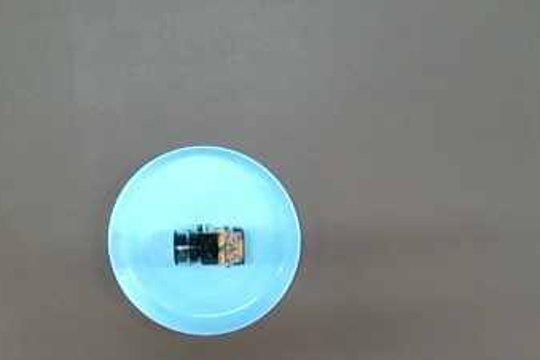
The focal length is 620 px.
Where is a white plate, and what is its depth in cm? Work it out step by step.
Location: (195, 187)
Edge pixels: (109, 240), (300, 240)
Size in pixels = 300 - 109 = 191 px
Actual size: about 18.4 cm
Distance = focal length * actual size / size in pixels = 620 * 18.4 / 191 = 59.7 cm
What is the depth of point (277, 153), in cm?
59.1
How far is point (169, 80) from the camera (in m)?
0.579
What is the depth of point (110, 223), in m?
0.589
